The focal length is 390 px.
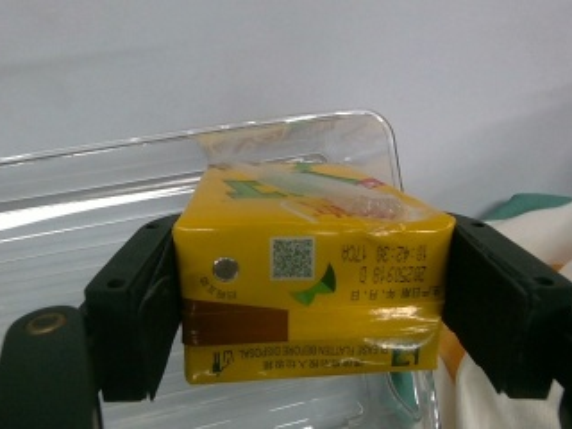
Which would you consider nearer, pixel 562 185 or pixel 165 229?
pixel 165 229

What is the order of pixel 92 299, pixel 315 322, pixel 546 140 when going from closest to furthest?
pixel 92 299 → pixel 315 322 → pixel 546 140

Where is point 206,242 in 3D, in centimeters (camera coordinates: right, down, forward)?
(-1.7, 0.6, 8.0)

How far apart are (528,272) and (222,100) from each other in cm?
16.7

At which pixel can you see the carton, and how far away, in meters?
(310, 276), 0.083 meters

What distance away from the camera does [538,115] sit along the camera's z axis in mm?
238

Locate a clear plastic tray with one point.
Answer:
(75, 179)

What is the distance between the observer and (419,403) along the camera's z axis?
19.5 cm

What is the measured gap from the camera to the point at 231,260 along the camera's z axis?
0.266ft

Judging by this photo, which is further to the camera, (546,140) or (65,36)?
(546,140)

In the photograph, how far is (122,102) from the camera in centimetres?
19.3

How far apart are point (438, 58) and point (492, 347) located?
0.638 ft

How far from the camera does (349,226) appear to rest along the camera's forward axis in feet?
0.269

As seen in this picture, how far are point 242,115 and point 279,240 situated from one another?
0.452 ft

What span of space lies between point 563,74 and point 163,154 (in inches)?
9.55

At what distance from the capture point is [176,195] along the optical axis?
0.198m

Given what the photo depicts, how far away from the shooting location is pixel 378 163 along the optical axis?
0.218m

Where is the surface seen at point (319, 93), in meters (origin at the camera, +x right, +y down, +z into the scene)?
(0.018, -0.066, 0.212)

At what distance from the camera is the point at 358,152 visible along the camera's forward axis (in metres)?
0.216
